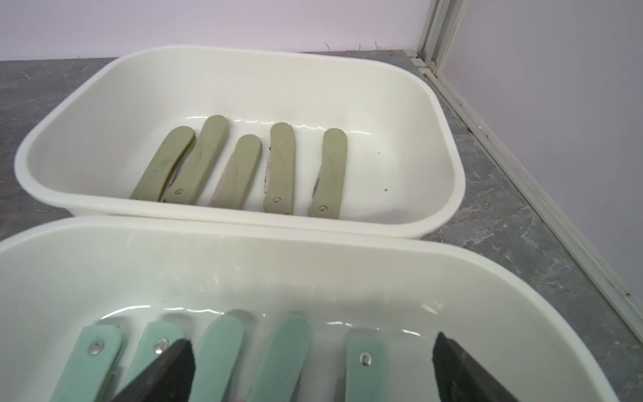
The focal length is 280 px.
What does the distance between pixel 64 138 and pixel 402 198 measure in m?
0.238

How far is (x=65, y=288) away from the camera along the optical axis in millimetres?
136

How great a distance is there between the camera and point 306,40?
375 millimetres

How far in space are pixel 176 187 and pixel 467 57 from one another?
0.421 metres

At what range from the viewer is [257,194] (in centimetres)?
22.2

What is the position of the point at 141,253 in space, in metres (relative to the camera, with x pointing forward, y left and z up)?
(0.136, 0.090, -0.024)

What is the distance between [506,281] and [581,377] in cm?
3.7

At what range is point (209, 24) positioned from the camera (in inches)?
13.69

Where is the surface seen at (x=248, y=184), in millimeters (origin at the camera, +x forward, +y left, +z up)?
(226, 59, 13)

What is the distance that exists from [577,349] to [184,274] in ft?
0.561

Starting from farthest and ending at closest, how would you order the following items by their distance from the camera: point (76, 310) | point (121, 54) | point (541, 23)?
point (121, 54) → point (541, 23) → point (76, 310)

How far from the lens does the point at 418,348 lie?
0.159m

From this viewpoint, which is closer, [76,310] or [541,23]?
[76,310]

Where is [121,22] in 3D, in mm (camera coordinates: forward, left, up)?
(333, 247, 205)

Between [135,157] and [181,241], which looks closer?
[181,241]

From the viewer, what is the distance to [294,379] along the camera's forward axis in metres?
0.141

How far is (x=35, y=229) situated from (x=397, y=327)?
18.5cm

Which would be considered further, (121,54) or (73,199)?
(121,54)

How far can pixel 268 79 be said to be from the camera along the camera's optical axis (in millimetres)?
260

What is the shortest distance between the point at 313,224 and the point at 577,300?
0.607ft

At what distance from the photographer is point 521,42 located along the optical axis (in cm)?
34.3

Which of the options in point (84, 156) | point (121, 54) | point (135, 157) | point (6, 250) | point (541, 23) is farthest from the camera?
point (121, 54)

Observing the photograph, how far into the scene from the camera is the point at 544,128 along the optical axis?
0.312 metres
